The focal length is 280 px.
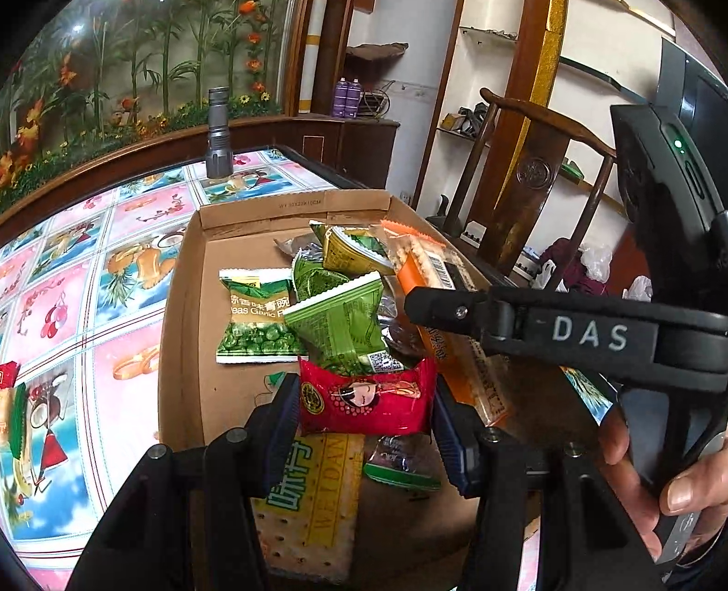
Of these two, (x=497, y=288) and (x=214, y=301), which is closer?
(x=497, y=288)

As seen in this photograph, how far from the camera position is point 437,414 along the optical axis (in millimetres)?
94

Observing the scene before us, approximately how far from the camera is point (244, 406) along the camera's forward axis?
5.38 inches

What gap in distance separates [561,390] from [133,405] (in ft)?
0.851

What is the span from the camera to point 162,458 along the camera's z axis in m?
0.056

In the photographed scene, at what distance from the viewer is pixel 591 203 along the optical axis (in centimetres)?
51.4

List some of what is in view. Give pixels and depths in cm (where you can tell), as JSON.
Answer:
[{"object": "yellow-green cracker pack", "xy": [314, 497], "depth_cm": 9.1}, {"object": "flowered tablecloth", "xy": [66, 280]}, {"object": "red snack packet", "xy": [365, 402], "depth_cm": 10.5}, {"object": "cardboard box", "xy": [180, 327], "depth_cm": 14.3}, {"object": "grey flashlight", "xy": [219, 132], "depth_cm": 34.7}, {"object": "wooden chair", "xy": [540, 178], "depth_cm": 60.7}]

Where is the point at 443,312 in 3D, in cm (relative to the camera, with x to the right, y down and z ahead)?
(3.4, 0.7, 11.8)

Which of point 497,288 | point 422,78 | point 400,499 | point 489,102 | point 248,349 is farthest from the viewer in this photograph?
point 422,78

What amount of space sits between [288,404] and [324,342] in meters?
0.055

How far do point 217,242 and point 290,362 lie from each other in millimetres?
162

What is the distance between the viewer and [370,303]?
5.57 inches

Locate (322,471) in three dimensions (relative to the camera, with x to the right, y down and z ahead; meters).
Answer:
(-0.017, 0.073, 0.100)

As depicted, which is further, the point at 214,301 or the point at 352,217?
the point at 352,217

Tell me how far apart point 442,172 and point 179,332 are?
1349 mm

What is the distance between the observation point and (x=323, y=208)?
279 millimetres

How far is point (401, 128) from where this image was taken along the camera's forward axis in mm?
1424

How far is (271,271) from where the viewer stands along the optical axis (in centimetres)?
18.1
